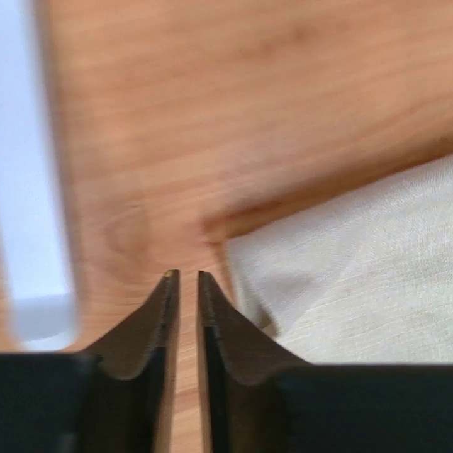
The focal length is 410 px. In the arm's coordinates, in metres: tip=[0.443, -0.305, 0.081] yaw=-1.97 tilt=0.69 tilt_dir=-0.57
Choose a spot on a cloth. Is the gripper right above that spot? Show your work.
Cloth: pixel (421, 272)
Spot straight below the gripper: (172, 243)
Gap right in the image ~ 0.144 m
Gap up in the image ~ -0.021 m
Image right, in the arm's axes = (cos(yaw), sin(yaw)) = (cos(-1.97), sin(-1.97)) = (-0.389, -0.921)
Image up, in the arm's axes = (-sin(yaw), cos(yaw)) = (0.921, -0.389)
Move = gap right * image right + gap up * image up = 0.144 * (-0.389, -0.921) + (-0.021) * (0.921, -0.389) = (-0.075, -0.124) m
New position = tip + move = (0.443, -0.305) + (-0.075, -0.124) = (0.368, -0.429) m
Distance to move = sqrt((-0.075)**2 + (-0.124)**2) = 0.145 m
Lined up (within 0.02 m)? 0.145 >= 0.02, so no
